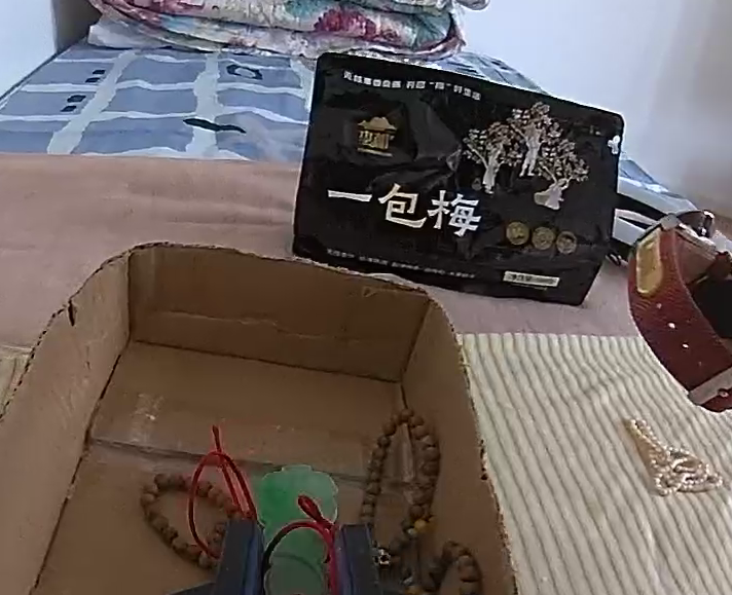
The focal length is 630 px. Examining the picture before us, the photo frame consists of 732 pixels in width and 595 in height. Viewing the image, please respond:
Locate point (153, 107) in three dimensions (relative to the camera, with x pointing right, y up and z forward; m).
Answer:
(-0.268, 0.255, 0.769)

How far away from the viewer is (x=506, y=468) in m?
0.328

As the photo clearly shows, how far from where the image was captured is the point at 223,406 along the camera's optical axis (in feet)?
1.027

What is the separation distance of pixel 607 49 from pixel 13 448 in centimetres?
200.5

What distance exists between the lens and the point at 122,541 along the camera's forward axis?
0.236m

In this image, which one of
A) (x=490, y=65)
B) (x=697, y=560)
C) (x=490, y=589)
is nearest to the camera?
(x=490, y=589)

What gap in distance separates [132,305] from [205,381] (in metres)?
0.060

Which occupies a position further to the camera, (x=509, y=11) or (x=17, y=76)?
(x=509, y=11)

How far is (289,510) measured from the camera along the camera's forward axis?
128mm

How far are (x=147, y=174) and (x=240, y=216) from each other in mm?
109

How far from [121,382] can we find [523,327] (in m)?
0.287

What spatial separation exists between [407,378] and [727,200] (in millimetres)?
2311

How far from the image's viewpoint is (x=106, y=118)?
72.5 cm

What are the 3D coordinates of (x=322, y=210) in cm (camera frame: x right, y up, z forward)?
(-3.1, 6.4, 45.5)

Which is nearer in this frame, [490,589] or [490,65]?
[490,589]

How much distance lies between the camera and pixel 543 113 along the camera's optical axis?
1.480 ft

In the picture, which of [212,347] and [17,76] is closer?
[212,347]

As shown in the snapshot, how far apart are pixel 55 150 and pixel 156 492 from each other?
493mm

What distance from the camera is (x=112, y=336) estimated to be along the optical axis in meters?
0.314

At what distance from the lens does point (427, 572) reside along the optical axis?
0.242 m

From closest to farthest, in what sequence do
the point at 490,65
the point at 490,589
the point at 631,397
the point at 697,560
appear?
the point at 490,589
the point at 697,560
the point at 631,397
the point at 490,65

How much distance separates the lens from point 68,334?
26.3 cm

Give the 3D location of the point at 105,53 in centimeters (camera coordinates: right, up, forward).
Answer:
(-46.4, 46.7, 104.3)
